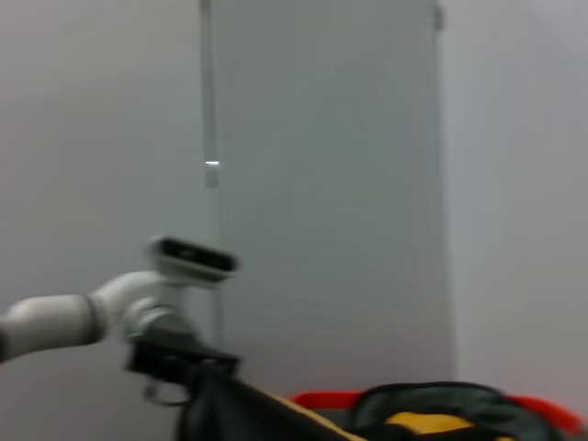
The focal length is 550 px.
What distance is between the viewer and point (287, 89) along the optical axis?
2.892 feet

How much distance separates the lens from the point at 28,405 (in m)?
0.784

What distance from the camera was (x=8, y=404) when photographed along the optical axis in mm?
780

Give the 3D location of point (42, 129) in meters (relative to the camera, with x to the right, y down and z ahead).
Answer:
(-0.373, -0.135, 0.813)

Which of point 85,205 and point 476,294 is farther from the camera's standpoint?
point 476,294

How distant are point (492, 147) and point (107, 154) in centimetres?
59.4

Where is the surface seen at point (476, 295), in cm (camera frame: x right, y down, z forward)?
(29.5, 12.3, 93.7)

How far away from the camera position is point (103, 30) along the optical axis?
828 millimetres

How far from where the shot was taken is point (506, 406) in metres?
0.771

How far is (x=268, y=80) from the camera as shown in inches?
34.42

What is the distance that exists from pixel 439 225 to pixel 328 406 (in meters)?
0.351

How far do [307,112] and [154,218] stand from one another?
29.0 centimetres

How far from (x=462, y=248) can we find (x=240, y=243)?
1.260ft

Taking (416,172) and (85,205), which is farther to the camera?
(416,172)

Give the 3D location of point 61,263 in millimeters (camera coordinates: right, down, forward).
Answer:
(-343, 59, 806)

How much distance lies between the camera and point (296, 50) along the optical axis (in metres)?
0.886

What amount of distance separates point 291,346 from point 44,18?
0.610m

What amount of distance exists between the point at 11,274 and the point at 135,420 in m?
0.273

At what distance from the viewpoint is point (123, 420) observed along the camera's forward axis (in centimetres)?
80.7

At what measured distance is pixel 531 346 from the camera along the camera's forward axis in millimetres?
831
